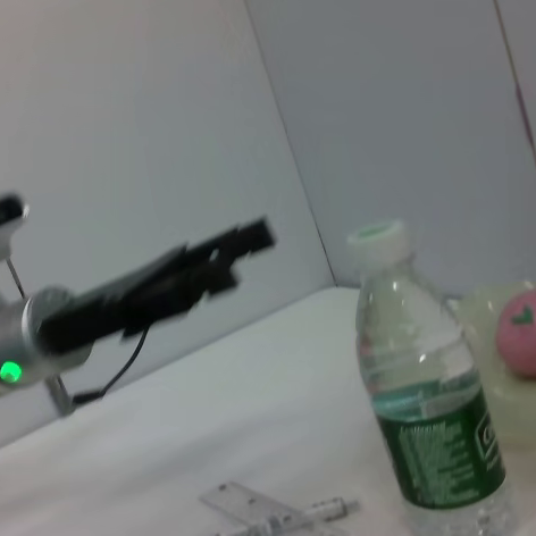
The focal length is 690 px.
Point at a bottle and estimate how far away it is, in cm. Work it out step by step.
Pixel: (432, 428)
Opposite edges: (369, 399), (478, 371)
Span in pixels = √((478 - 369)² + (399 - 371)²) = 113 px
Actual span ≈ 5.8 cm
Distance = focal length · actual span / span in pixels = 690 · 5.8 / 113 = 35.4 cm
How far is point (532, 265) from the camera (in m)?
0.633
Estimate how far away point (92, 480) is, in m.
0.635
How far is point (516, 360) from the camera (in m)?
0.501
